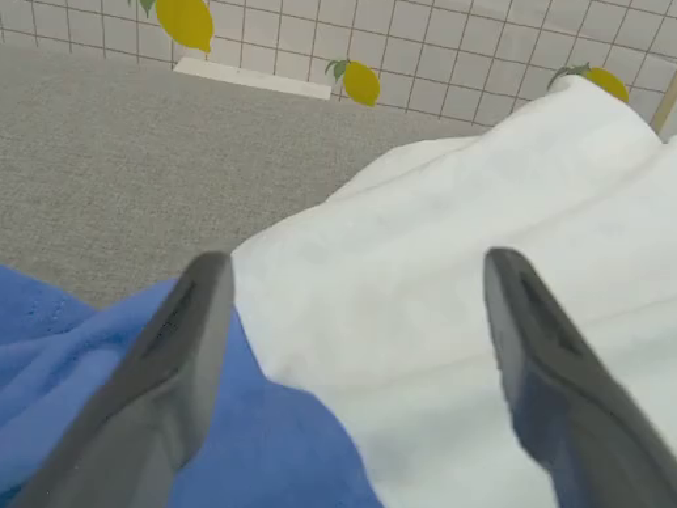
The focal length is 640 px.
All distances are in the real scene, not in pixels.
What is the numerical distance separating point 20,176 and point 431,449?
0.221 metres

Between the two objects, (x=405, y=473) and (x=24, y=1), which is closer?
(x=405, y=473)

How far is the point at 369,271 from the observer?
265mm

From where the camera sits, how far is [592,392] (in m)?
0.087

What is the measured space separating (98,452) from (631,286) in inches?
10.45

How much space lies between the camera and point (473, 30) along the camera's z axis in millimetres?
856

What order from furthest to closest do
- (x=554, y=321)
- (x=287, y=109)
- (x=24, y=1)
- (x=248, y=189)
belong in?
(x=24, y=1)
(x=287, y=109)
(x=248, y=189)
(x=554, y=321)

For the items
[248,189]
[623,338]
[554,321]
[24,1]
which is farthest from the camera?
[24,1]

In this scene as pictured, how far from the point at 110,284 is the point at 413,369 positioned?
118 mm

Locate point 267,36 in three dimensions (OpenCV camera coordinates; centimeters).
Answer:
(-9.9, -30.6, 88.6)

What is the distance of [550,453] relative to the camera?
0.091 m

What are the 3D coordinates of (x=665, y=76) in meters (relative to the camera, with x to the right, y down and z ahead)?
(0.447, -0.243, 0.868)

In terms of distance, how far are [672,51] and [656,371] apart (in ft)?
2.484

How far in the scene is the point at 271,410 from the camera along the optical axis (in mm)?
197

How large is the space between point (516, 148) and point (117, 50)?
2.506 ft

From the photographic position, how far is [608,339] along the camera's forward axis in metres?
0.234

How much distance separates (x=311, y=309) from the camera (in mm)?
247

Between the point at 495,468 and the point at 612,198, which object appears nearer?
the point at 495,468

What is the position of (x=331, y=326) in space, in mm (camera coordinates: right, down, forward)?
(-3, 27, 243)

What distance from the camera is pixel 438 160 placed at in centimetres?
29.7

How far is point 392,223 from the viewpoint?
27.9 centimetres

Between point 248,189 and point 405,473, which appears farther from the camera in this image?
point 248,189

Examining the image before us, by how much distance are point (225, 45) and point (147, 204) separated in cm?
67.3
